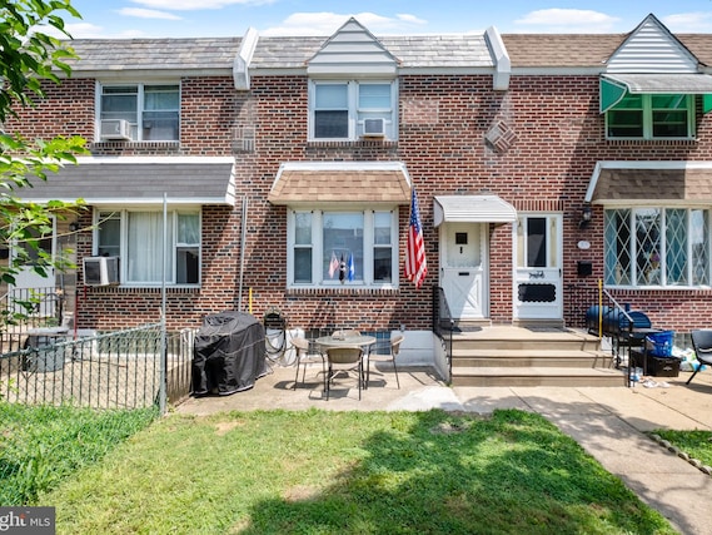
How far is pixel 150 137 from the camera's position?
10.4 m

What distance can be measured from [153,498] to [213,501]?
1.95 ft

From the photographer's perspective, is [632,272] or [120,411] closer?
[120,411]

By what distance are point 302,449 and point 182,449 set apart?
57.0 inches

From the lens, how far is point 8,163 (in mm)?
2901

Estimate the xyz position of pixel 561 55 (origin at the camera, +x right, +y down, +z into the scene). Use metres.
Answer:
(4.98, -5.13, 9.95)

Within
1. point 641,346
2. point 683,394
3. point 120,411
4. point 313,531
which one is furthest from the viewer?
point 641,346

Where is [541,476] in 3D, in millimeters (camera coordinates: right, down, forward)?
(1947, 2194, 4319)

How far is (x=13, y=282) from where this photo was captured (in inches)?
113

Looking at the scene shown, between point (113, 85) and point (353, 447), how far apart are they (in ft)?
34.0

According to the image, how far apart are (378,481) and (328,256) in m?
6.22

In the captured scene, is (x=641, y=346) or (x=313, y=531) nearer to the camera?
(x=313, y=531)

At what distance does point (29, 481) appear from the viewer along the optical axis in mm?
4059

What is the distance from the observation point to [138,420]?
18.9 ft

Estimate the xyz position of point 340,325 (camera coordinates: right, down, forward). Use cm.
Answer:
(-34, 134, 972)

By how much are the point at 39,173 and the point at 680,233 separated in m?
11.9

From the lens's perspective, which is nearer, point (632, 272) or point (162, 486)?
point (162, 486)

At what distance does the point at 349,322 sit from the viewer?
9705 millimetres

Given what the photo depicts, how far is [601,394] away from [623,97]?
257 inches

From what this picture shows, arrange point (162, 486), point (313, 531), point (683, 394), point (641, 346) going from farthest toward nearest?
point (641, 346), point (683, 394), point (162, 486), point (313, 531)

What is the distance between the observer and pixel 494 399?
22.9 ft

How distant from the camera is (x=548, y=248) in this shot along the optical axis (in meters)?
9.76

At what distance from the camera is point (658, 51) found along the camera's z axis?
9816 mm
